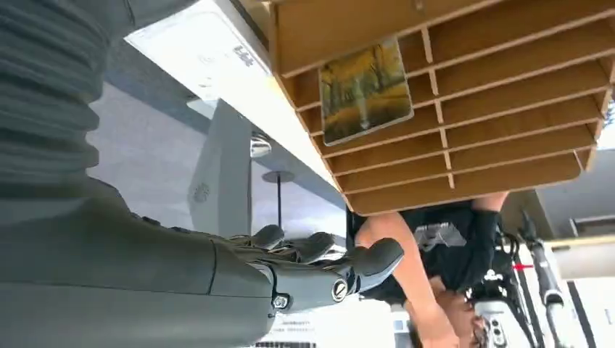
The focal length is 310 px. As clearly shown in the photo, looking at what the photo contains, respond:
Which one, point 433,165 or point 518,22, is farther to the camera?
point 433,165

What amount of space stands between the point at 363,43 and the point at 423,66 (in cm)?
4.1

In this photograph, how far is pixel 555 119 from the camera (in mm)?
220

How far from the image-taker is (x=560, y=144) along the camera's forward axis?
0.23 metres

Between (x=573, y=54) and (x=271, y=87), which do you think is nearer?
(x=573, y=54)

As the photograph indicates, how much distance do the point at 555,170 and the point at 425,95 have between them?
0.14 m

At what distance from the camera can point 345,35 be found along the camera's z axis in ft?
0.66

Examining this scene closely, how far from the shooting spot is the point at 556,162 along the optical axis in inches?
10.03

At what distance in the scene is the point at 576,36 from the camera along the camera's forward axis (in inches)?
7.41

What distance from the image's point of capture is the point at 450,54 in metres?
0.20

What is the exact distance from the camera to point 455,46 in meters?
0.20

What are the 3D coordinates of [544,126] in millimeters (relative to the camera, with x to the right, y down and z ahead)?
(169, -36, 222)

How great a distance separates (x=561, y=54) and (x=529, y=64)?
0.02m

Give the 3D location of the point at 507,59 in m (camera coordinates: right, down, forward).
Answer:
(0.129, -0.076, 0.201)

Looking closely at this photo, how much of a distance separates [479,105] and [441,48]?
5.5cm

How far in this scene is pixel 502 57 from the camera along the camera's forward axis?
20.3cm

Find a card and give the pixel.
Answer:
(365, 91)

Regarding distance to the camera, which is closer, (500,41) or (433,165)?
(500,41)
